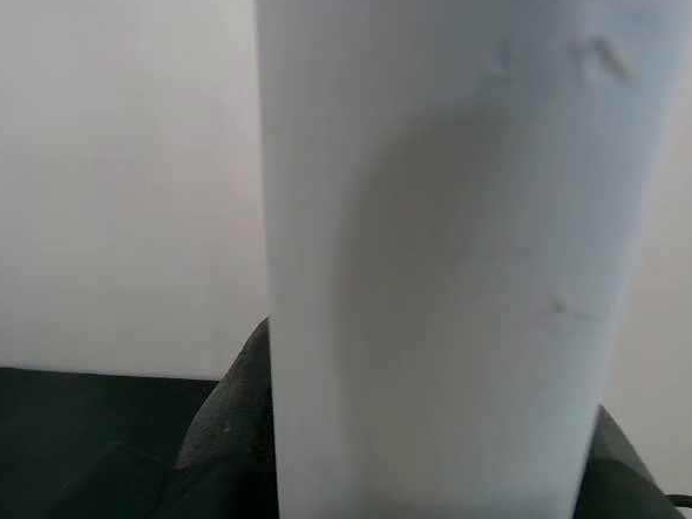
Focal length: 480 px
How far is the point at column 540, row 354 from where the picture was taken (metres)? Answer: ~0.061 m
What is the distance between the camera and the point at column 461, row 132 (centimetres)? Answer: ~5.2 cm
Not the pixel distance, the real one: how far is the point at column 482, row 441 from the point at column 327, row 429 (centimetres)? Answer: ~2.1 cm
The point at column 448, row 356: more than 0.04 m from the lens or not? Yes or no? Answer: yes
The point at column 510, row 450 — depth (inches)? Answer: ~2.6 in
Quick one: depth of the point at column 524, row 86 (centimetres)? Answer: ~5.0 cm
